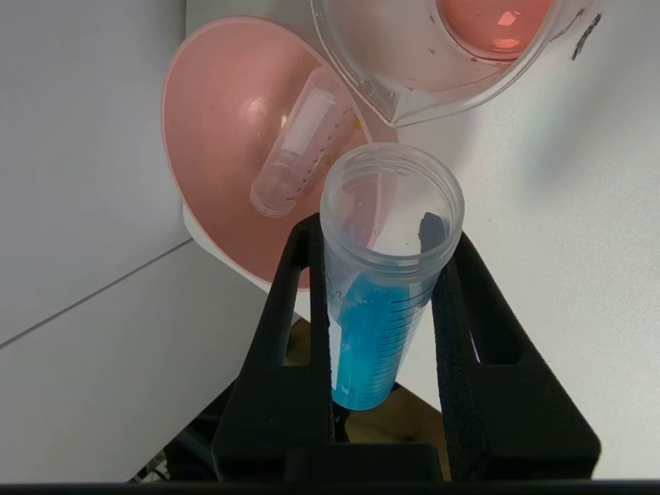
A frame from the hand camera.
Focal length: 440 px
What's the distance from my viewpoint to the spot at pixel x=232, y=224?
around 0.297 m

Need the closer of the pink bowl at x=220, y=123 and the spot at pixel x=247, y=437 to the camera.
the spot at pixel x=247, y=437

Need depth of the spot at pixel x=522, y=474 from the camera.
around 0.064 m

